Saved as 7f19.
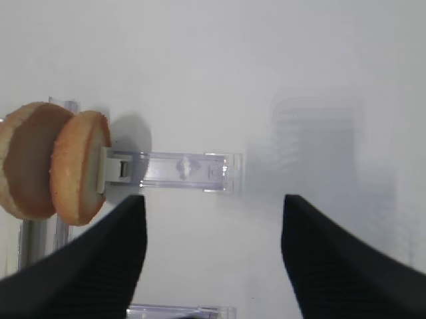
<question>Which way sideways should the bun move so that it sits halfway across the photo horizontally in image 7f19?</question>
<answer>Right.</answer>
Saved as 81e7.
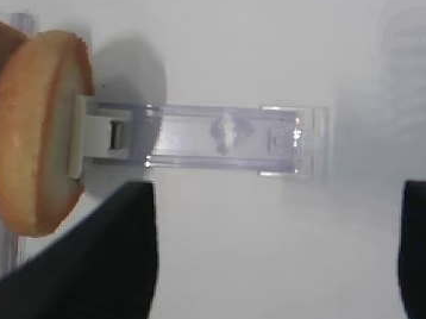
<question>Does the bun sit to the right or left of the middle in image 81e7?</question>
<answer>Left.</answer>
